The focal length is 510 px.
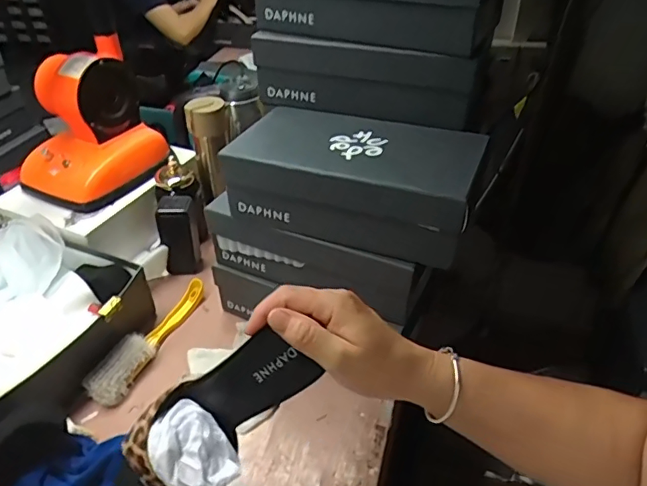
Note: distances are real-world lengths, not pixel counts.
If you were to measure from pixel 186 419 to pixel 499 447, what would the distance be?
0.238m

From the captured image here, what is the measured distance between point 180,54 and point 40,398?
744 millimetres

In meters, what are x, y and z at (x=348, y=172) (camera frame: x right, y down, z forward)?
(0.027, -0.078, 0.568)

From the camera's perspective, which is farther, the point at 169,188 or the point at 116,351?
the point at 169,188

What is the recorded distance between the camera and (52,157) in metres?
0.845

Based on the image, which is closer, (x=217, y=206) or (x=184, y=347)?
(x=217, y=206)

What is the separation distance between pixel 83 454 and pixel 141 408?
0.104 meters

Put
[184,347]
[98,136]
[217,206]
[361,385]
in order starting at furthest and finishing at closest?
[98,136] → [184,347] → [217,206] → [361,385]

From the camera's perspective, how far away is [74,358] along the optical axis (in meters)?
0.663

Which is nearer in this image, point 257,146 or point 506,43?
point 257,146

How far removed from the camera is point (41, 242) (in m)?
0.787

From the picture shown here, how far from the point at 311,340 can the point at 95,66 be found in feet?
2.212

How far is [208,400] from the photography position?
402mm

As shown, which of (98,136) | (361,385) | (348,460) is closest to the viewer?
(361,385)

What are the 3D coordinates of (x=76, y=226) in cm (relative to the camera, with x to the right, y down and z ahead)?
(-38.8, -2.6, 80.7)

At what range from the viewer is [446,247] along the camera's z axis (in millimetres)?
564

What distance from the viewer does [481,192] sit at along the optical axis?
0.952m

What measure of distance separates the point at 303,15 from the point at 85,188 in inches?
17.69

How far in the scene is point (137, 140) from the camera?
2.940 ft

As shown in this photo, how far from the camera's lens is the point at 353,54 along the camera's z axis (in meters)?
0.646

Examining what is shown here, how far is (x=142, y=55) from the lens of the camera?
3.523 feet

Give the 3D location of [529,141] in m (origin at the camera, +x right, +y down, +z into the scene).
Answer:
(0.341, -0.168, 0.851)

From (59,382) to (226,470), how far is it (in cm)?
36.7
